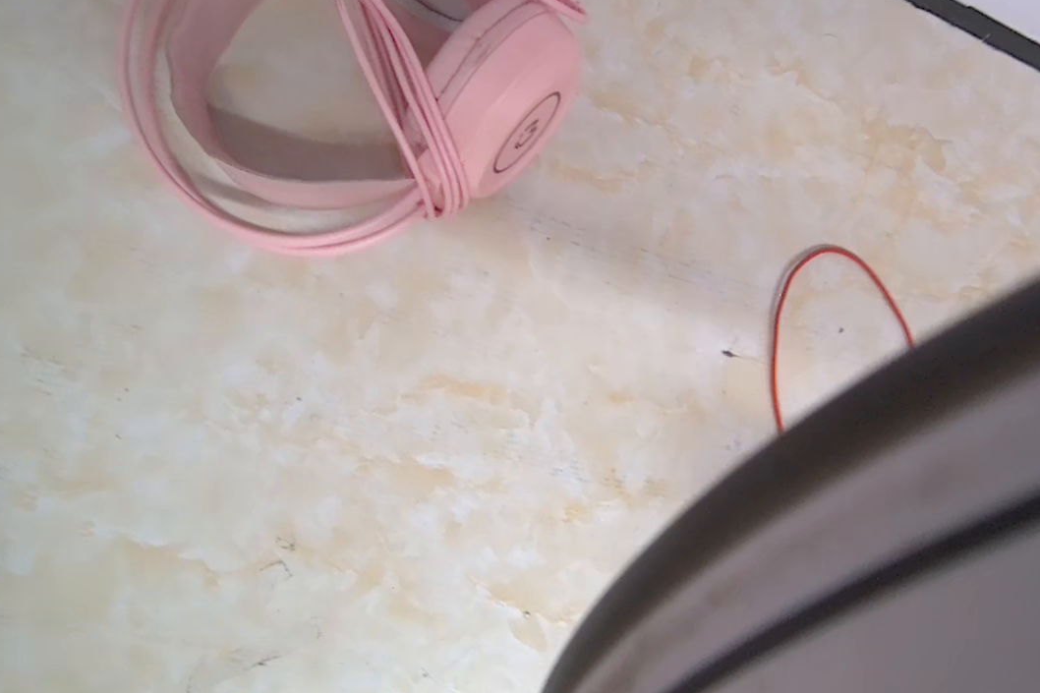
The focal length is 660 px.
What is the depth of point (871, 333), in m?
0.480
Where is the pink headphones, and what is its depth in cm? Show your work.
Pixel: (450, 10)
Edges: (121, 54), (577, 54)
Size in pixels = 577 - 121 = 456 px
Actual size ≈ 24.1 cm
Distance = focal length · actual size / size in pixels = 660 · 24.1 / 456 = 34.9 cm
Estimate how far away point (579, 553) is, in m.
0.408
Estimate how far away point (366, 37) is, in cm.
32.2
